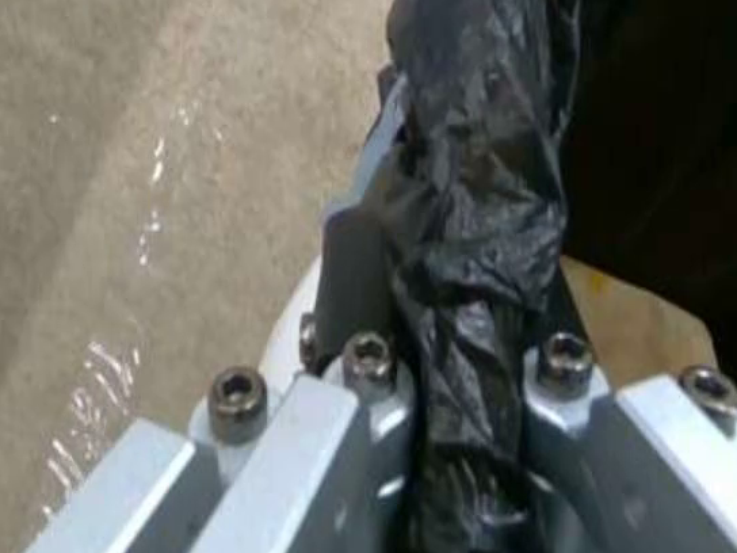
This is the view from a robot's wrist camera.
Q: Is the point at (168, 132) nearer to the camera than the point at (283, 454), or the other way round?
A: The point at (283, 454).
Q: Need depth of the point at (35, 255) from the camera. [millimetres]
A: 511 mm.
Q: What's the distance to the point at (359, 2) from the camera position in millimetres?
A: 702 mm.
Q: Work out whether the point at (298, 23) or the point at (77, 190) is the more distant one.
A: The point at (298, 23).
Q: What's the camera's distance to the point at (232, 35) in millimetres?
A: 627 mm.
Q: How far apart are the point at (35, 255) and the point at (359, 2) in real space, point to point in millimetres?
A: 376 mm.
